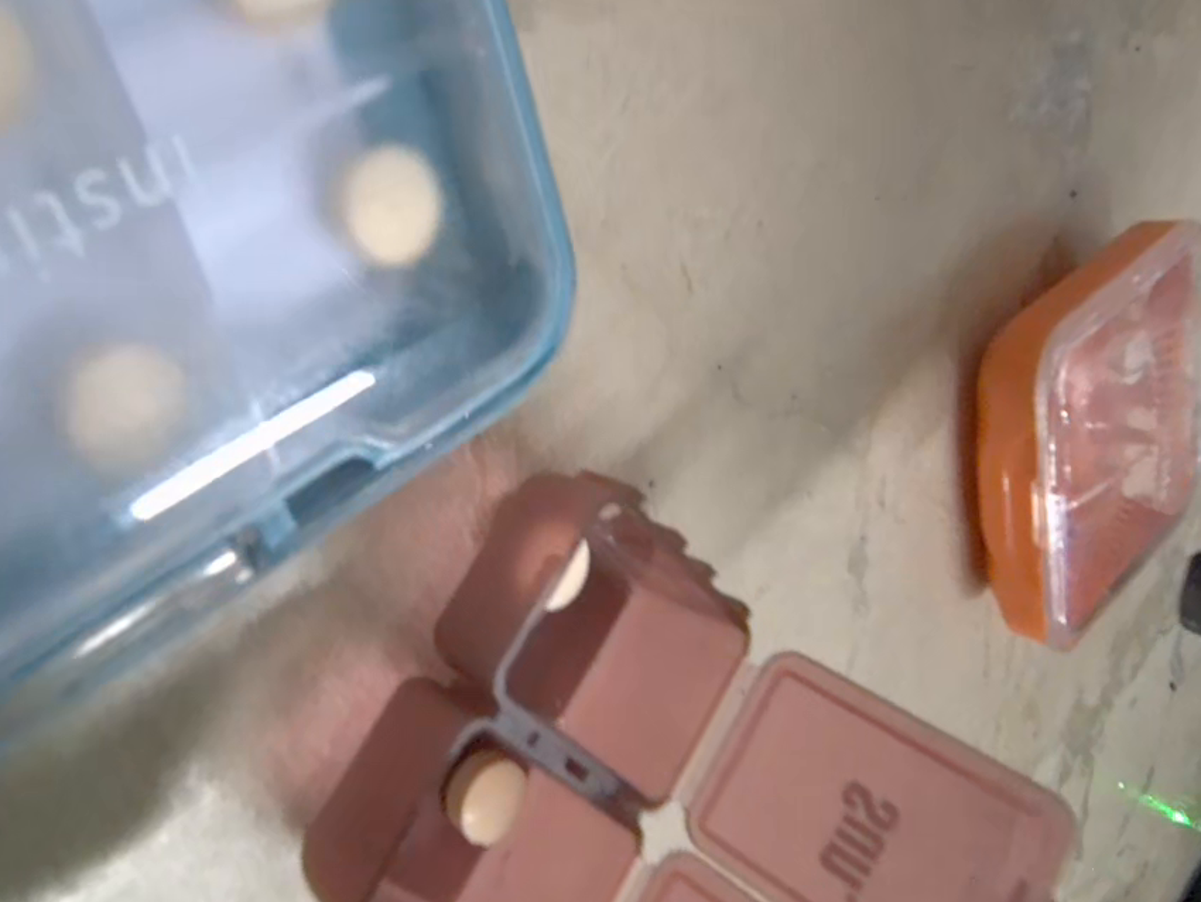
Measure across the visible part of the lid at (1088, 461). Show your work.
True size ~ 6.9 cm
Opposite edges: (1087, 624), (1090, 262)
Apparent size = sqrt((1090 - 1087)**2 + (624 - 262)**2) = 362 px
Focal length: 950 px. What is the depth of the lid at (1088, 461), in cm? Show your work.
Depth = focal length * true size / apparent size = 950 * 6.9 / 362 = 18.1 cm
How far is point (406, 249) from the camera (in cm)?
10.1
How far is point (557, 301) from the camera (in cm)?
10.4
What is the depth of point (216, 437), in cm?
9.3
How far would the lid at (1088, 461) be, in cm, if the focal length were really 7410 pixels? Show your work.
Depth = focal length * true size / apparent size = 7410 * 6.9 / 362 = 141.2 cm
